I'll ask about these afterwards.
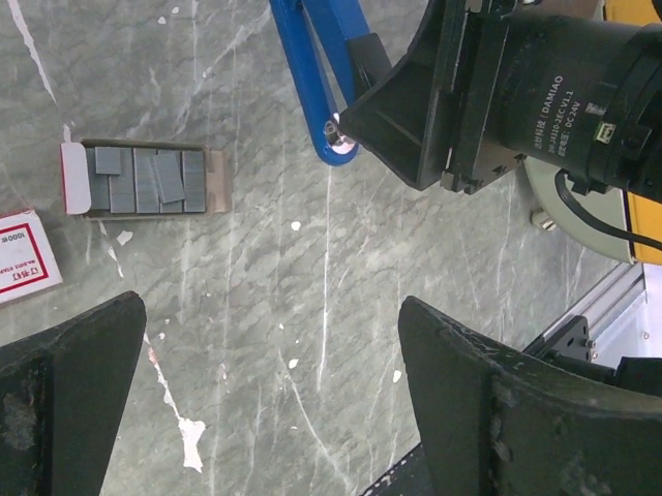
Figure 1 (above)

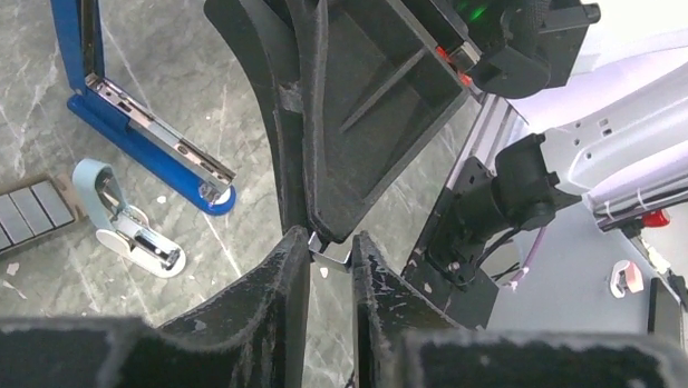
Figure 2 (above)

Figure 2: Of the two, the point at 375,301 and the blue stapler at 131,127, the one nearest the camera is the point at 375,301.
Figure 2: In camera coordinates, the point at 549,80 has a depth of 280 millimetres.
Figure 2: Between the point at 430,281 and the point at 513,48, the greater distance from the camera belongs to the point at 430,281.
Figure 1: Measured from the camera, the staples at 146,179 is 232 millimetres away.
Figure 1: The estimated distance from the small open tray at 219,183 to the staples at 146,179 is 43 millimetres.
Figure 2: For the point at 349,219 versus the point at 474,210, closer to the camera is the point at 349,219.
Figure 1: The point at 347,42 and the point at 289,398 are 231 millimetres apart.
